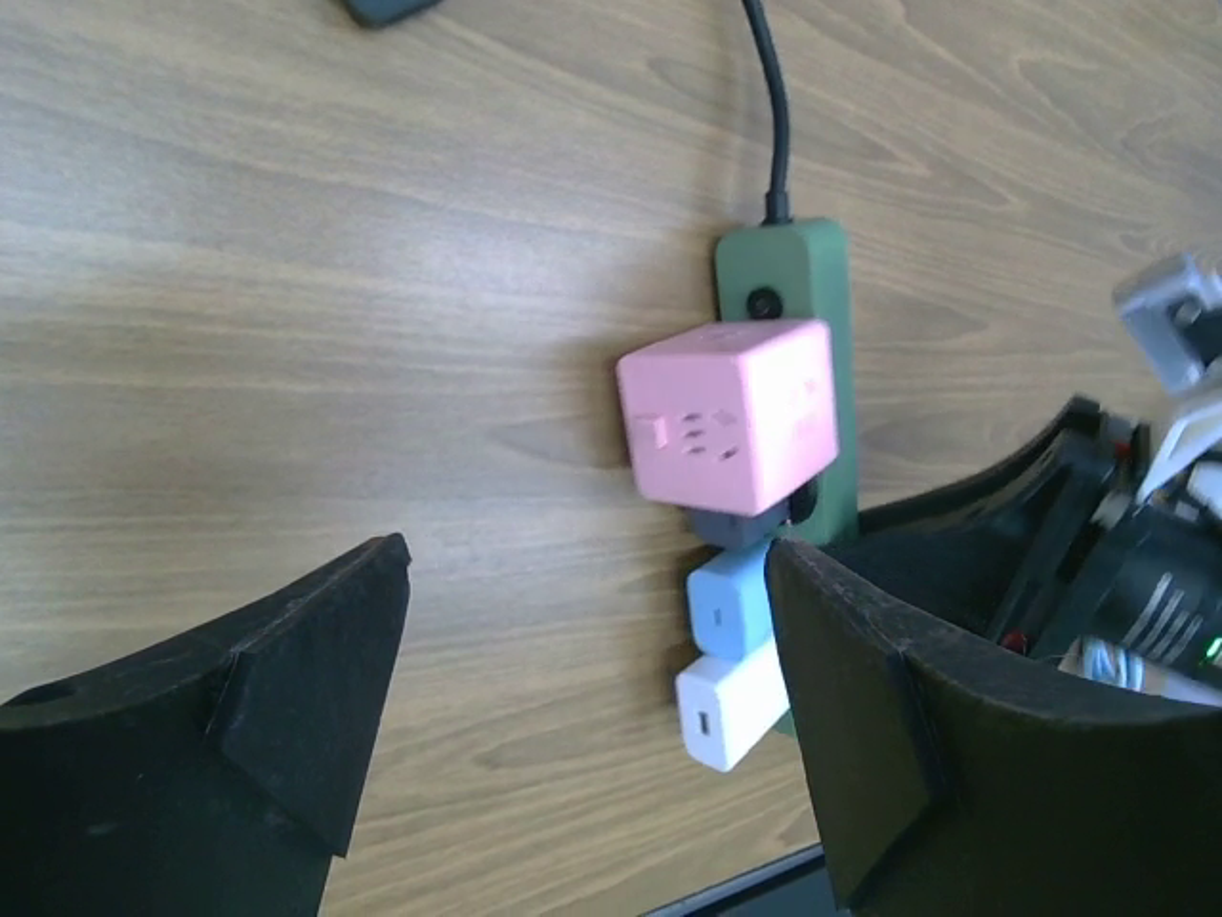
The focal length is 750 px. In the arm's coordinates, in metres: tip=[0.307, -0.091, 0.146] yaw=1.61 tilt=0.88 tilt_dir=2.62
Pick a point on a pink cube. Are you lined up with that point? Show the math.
Pink cube: at (728, 402)
Spot straight below the gripper: (389, 459)
Offset right in the picture: about 0.105 m
Offset up in the picture: about 0.019 m
Picture right, in the arm's axes = (cos(yaw), sin(yaw)) = (cos(1.61), sin(1.61)) = (-0.039, 0.999)
Picture up, in the arm's axes = (-sin(yaw), cos(yaw)) = (-0.999, -0.039)
Move = offset right * picture right + offset up * picture up = 0.105 * (-0.039, 0.999) + 0.019 * (-0.999, -0.039) = (-0.023, 0.104) m
Target = tip + move = (0.307, -0.091) + (-0.023, 0.104) = (0.284, 0.013) m
Distance to move = sqrt((-0.023)^2 + 0.104^2) = 0.107 m
Lined up (within 0.02 m)? 0.107 >= 0.02, so no
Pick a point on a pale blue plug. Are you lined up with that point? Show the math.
Pale blue plug: at (728, 593)
Spot straight below the gripper: (389, 459)
Offset right in the picture: about 0.129 m
Offset up in the picture: about -0.064 m
Picture right, in the arm's axes = (cos(yaw), sin(yaw)) = (cos(1.61), sin(1.61)) = (-0.039, 0.999)
Picture up, in the arm's axes = (-sin(yaw), cos(yaw)) = (-0.999, -0.039)
Move = offset right * picture right + offset up * picture up = 0.129 * (-0.039, 0.999) + (-0.064) * (-0.999, -0.039) = (0.059, 0.131) m
Target = tip + move = (0.307, -0.091) + (0.059, 0.131) = (0.366, 0.040) m
Distance to move = sqrt(0.059^2 + 0.131^2) = 0.144 m
Lined up (within 0.02 m)? 0.144 >= 0.02, so no
